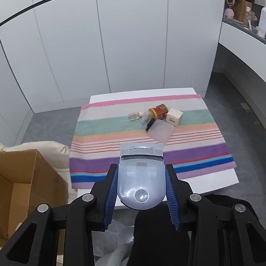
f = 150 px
Input: Tell me the distance between point (264, 171) and the blue case near (141, 181).
Output: 1292 mm.
Input: What distance is there between the table near (216, 181) and point (18, 96)?
Output: 1618 mm.
Input: How far is the table near (216, 181) from me, looking through this camera?
Output: 435 mm.
Input: At what distance from the camera does the blue case near (141, 181) appear?
Output: 105 mm.
Input: Which is nearer to the camera, would you say: point (93, 139) or point (18, 96)?
Output: Point (93, 139).
